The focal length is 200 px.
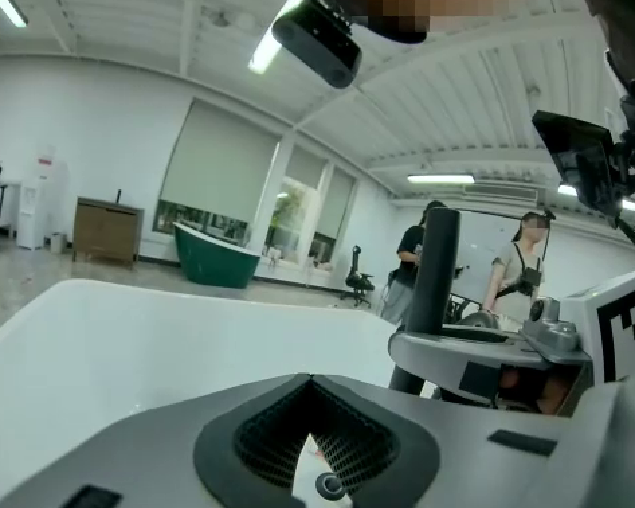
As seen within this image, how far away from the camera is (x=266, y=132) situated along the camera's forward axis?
3095 millimetres

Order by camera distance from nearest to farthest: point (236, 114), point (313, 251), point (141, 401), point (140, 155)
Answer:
point (141, 401) < point (140, 155) < point (236, 114) < point (313, 251)

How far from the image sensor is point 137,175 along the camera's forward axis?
7.068 ft

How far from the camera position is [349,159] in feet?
12.363

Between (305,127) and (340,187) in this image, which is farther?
(340,187)

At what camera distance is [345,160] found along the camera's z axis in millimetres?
3981

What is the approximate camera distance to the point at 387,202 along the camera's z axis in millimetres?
4807

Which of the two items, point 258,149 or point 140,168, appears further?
point 258,149

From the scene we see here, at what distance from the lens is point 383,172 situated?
415.1 cm

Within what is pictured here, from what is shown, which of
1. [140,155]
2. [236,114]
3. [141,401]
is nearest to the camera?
[141,401]

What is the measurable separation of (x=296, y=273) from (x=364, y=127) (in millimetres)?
2786

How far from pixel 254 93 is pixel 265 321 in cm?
328.8

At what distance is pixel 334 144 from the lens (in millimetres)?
3501

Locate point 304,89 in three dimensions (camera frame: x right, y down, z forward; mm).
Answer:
(-159, -2233, 2375)

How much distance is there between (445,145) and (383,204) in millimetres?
2205

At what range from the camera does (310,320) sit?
2.854 feet

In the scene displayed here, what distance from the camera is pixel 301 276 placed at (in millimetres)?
3922

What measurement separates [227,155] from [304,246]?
2.065 m

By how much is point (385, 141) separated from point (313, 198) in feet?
5.317

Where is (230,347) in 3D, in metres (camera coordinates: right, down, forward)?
(-0.299, 0.317, 0.614)

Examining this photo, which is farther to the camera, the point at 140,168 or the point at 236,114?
the point at 236,114

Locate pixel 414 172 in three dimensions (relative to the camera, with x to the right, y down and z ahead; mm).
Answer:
(1867, -1598, 3666)

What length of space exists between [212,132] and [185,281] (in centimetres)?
221.9
